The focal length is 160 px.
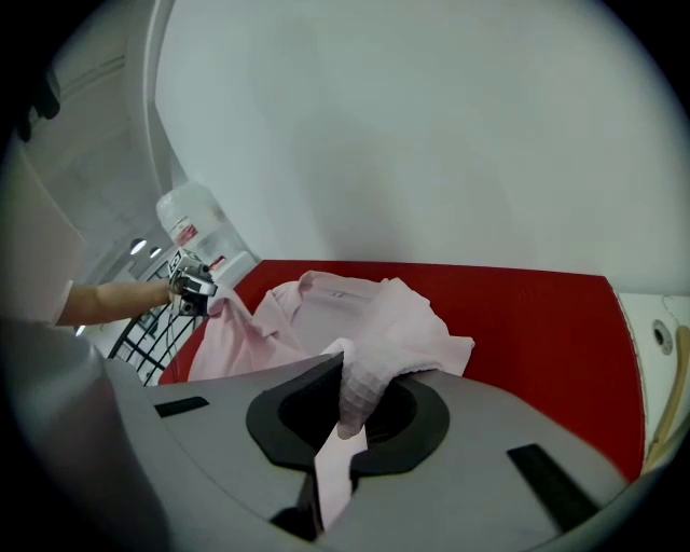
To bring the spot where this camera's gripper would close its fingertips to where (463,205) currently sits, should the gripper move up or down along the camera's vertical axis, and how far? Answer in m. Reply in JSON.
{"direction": "up", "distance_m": 0.163}

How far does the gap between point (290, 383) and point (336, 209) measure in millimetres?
354

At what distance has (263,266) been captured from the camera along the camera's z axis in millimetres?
715

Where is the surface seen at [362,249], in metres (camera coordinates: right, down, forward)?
(0.027, -0.062, 0.406)

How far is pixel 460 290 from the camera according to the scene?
25.0cm

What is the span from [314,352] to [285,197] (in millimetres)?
398

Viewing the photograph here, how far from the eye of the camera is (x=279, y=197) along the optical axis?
422mm

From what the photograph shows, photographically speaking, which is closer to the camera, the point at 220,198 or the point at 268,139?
the point at 268,139

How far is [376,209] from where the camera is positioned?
310mm

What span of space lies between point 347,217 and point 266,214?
329 millimetres

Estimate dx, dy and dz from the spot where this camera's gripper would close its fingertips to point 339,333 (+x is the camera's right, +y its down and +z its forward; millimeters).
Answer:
(-15, 49, 161)

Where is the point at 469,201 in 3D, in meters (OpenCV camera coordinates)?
(0.183, -0.114, 0.209)

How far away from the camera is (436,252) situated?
1.000ft

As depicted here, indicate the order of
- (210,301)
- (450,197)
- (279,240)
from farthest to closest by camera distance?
1. (279,240)
2. (210,301)
3. (450,197)

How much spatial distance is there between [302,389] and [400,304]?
217 millimetres

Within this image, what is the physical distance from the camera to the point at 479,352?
0.560ft

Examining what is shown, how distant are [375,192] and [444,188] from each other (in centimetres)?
12.3

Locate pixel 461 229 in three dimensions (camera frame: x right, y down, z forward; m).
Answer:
(0.190, -0.078, 0.246)

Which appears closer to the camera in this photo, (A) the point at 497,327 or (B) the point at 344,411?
(B) the point at 344,411

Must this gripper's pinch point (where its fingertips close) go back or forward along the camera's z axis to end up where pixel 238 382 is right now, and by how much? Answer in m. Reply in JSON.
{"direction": "back", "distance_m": 0.048}

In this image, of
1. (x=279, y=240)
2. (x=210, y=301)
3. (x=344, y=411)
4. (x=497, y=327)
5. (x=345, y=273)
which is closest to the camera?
(x=344, y=411)

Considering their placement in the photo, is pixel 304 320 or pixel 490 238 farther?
pixel 304 320

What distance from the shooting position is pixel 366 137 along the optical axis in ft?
0.72

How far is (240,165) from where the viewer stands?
1.295 feet

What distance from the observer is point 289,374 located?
0.243 ft

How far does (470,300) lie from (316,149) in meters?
0.39

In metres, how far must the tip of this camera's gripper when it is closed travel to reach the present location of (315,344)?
0.19
